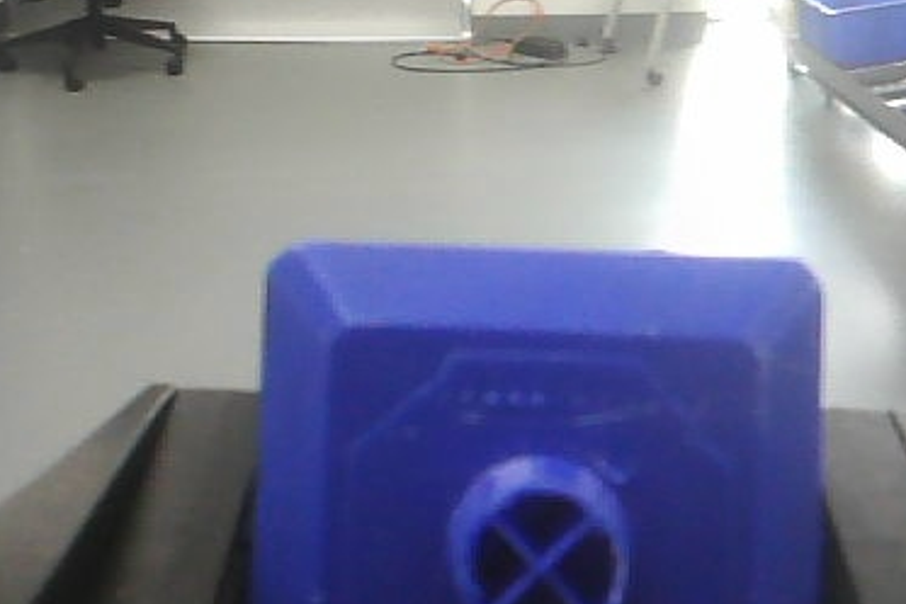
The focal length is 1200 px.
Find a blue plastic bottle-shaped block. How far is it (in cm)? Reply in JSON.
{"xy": [538, 571], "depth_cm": 8.5}
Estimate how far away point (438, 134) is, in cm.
335.1
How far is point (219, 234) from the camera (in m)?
2.71
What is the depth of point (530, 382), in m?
0.09
